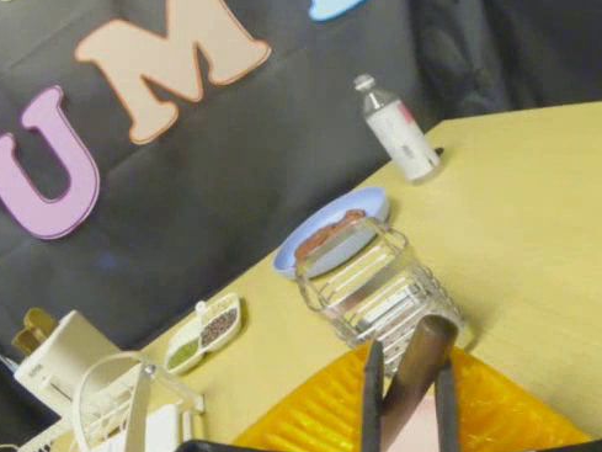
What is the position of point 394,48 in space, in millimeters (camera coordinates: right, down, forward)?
(207, -494, 873)

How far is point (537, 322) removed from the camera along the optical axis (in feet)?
0.76

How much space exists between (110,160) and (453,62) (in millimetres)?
890

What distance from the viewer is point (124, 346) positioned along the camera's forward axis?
35.06 inches

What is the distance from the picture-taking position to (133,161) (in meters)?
0.84

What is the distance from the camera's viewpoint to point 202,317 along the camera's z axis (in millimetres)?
675

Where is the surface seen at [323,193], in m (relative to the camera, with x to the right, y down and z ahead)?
(0.050, -0.084, 0.926)

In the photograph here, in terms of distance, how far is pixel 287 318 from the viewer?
0.50 metres

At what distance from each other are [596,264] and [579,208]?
0.09 meters

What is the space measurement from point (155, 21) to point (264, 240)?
64.2cm

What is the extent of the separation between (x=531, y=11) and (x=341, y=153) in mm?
668

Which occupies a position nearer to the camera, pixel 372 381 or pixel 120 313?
pixel 372 381

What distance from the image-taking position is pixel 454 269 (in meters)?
0.36

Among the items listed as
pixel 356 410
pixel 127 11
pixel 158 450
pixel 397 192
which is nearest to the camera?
pixel 356 410

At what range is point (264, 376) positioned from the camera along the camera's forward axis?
41.0 centimetres

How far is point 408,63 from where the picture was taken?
880 mm

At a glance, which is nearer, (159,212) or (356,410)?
(356,410)

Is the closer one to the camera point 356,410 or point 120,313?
point 356,410

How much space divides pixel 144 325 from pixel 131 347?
0.276ft

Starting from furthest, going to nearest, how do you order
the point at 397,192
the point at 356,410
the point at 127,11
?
the point at 127,11, the point at 397,192, the point at 356,410

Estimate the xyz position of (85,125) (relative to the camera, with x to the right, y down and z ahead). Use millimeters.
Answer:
(-504, -236, 793)

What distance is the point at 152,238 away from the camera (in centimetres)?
87.4

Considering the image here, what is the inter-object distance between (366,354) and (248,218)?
0.79 meters
